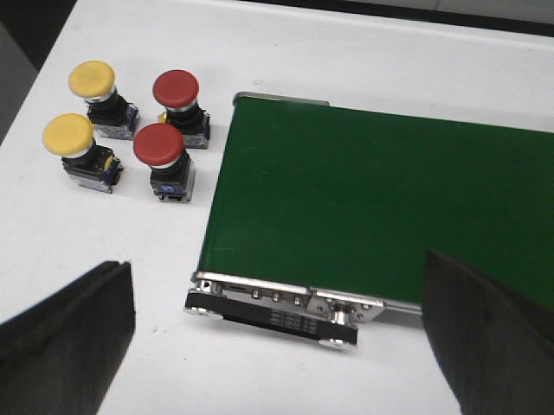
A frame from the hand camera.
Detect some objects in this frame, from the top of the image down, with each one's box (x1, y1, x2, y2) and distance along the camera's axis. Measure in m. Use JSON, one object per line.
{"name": "yellow-topped black button", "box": [69, 61, 115, 99], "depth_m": 0.359}
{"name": "red-topped black button", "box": [153, 69, 199, 108], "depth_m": 0.354}
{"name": "green board", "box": [198, 97, 554, 310], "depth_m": 0.316}
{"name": "yellow-topped black button", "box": [43, 113, 93, 156], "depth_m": 0.335}
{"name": "red-topped black button", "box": [133, 123, 184, 167], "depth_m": 0.330}

